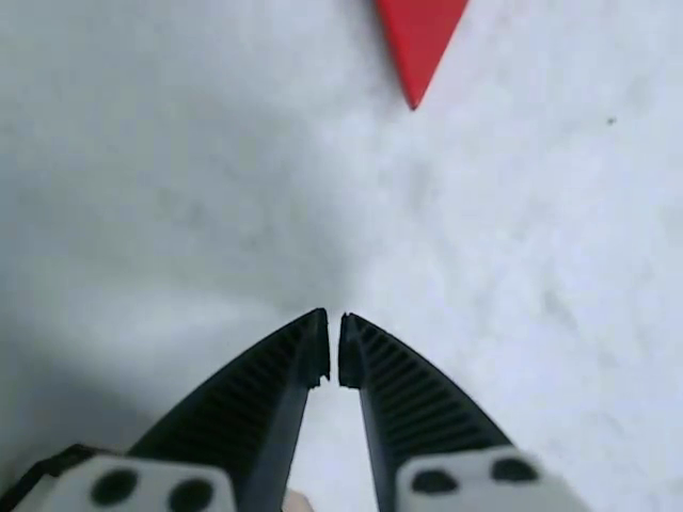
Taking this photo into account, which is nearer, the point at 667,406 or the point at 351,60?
the point at 351,60

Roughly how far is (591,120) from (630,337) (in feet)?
0.206

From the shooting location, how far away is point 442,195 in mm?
119

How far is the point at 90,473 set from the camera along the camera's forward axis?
0.072m

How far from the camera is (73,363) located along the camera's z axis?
0.425 feet

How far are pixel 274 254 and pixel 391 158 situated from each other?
3.8cm

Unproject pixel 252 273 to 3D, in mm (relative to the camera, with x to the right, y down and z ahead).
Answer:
(-26, 4, 123)

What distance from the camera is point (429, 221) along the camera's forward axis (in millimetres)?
121

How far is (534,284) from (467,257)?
0.020 meters

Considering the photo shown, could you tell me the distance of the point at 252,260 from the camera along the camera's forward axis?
12.2cm

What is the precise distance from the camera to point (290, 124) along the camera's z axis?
111 mm

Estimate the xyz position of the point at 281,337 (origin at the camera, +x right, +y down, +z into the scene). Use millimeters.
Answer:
(-17, 19, 112)

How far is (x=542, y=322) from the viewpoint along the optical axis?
0.435 ft

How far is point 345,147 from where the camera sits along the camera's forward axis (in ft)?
0.372

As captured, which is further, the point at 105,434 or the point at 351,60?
the point at 105,434

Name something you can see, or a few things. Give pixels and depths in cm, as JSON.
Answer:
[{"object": "red triangle", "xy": [418, 28], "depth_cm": 9.7}, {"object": "tabletop", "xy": [534, 214], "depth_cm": 12.2}]

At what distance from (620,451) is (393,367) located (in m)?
0.097

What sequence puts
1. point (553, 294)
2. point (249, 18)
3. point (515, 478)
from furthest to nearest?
point (553, 294) > point (249, 18) > point (515, 478)
